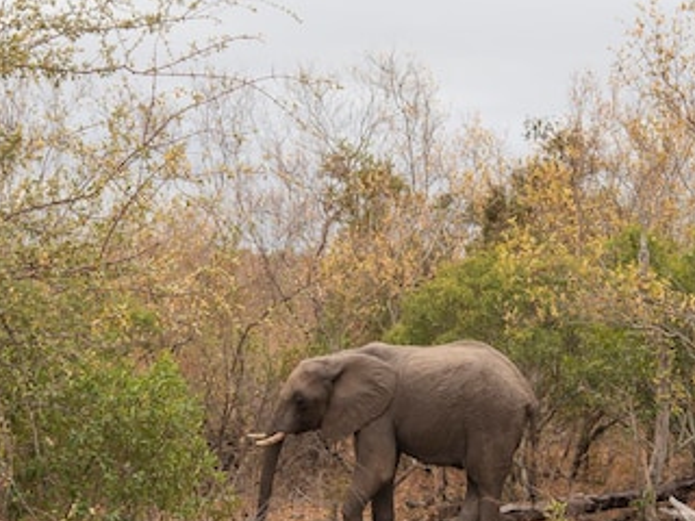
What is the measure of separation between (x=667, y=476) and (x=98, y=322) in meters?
12.1

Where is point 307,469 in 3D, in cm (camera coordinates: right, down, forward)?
(-59, 306, 1953)

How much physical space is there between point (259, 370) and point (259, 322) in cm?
187

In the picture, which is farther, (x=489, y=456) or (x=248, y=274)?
(x=248, y=274)

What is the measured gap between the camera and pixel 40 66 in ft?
25.4

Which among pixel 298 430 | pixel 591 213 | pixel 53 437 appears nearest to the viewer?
pixel 53 437

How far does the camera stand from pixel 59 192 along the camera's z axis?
7.75 metres

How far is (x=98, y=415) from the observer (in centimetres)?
825

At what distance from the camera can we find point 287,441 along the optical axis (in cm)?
1908

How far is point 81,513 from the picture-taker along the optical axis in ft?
26.4

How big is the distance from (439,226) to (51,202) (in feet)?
60.3

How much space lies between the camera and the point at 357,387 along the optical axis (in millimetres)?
15879

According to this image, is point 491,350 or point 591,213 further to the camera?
point 591,213

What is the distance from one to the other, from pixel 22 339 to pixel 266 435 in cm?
907

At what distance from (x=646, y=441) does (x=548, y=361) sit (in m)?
1.73

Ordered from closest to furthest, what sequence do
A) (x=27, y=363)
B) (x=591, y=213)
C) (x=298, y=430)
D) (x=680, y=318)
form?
(x=27, y=363) → (x=680, y=318) → (x=298, y=430) → (x=591, y=213)

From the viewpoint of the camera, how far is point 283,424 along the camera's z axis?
16.0 metres

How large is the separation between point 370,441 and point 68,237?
8.54 meters

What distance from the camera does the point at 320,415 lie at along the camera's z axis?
16181 mm

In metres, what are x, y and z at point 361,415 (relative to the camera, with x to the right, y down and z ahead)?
(0.17, 1.83, 15.77)

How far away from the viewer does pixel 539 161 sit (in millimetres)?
26868

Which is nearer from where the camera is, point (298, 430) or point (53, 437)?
point (53, 437)

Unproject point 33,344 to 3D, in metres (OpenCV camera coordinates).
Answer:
(-1.68, 0.45, 7.27)
